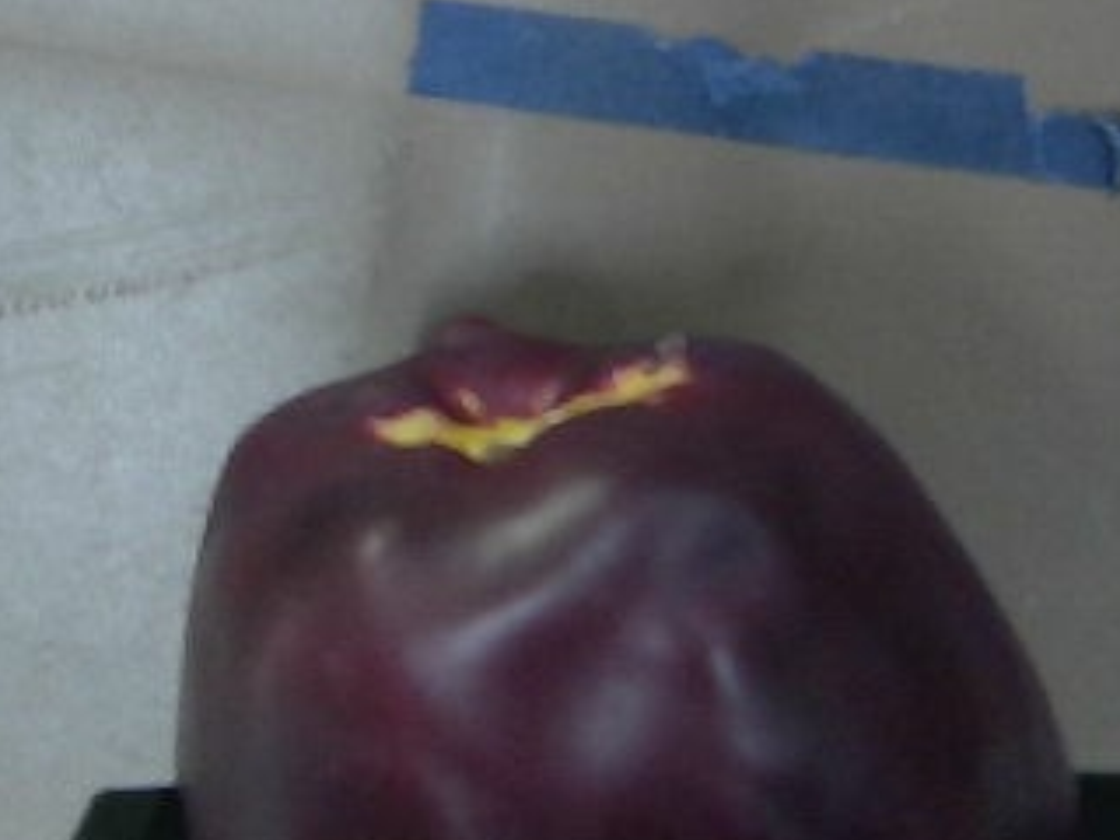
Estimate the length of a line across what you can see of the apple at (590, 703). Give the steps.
Real size ≈ 8.2 cm
Opposite edges: (183, 703), (1044, 703)
Size in pixels = 1044 - 183 = 861 px
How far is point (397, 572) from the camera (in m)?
0.129
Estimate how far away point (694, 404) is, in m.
0.147
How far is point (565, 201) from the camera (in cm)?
16.5
